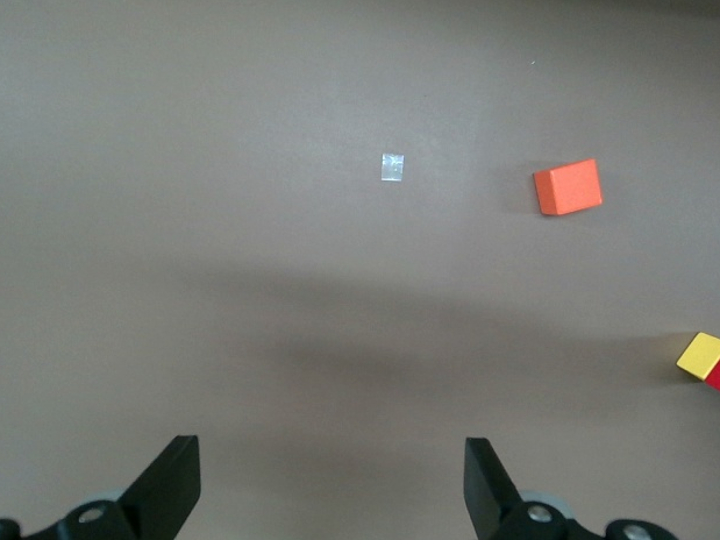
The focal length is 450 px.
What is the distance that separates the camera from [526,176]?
52.0 cm

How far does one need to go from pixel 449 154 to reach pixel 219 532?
1.868 ft

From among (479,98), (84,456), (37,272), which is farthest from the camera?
(84,456)

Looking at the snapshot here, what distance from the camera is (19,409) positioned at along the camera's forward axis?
57.1cm

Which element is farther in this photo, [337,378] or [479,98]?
[337,378]

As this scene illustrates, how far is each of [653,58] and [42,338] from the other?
79.0 centimetres

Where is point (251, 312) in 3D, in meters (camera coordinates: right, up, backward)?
(-0.131, -0.052, -0.548)

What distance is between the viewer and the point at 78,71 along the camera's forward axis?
1.668 ft

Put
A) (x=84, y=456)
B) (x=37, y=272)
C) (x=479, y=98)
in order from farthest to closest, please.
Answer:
1. (x=84, y=456)
2. (x=37, y=272)
3. (x=479, y=98)

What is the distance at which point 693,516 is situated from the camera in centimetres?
58.1

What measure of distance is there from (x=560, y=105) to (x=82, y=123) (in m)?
0.545

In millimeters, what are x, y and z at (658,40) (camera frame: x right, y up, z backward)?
(330, 253, -496)

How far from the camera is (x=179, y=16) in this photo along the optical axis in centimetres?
49.8

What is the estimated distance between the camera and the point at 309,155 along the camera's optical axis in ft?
1.704

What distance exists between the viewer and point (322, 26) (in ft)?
1.634

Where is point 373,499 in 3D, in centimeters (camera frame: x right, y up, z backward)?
(1.8, -30.1, -58.3)

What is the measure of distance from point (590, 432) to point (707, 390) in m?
0.153

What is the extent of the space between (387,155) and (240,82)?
18.5 cm

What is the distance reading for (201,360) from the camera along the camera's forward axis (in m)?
0.558

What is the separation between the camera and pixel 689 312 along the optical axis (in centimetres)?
54.1

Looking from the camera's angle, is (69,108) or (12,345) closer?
(69,108)

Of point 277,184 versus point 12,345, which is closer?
point 277,184

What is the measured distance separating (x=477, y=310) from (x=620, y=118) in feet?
0.889
